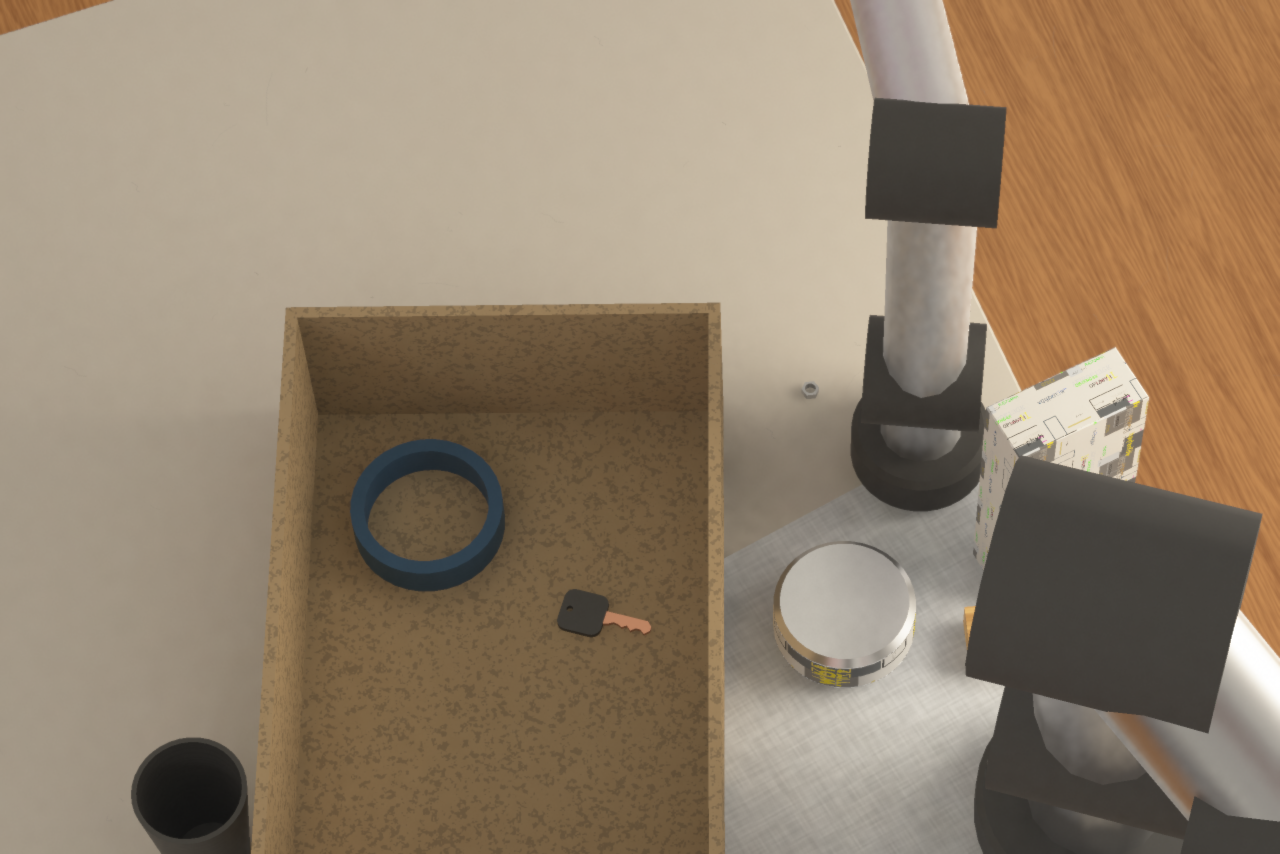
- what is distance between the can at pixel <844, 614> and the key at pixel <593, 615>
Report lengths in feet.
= 0.5
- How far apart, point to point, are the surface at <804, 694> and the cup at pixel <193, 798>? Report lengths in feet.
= 1.2
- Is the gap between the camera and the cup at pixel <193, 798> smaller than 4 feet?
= no
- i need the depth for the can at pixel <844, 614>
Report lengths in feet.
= 7.4
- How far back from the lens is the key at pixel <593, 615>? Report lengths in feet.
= 7.5
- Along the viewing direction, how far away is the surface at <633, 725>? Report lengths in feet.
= 7.4
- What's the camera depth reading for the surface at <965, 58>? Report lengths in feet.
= 11.5
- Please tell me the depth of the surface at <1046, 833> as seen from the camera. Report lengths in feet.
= 7.1
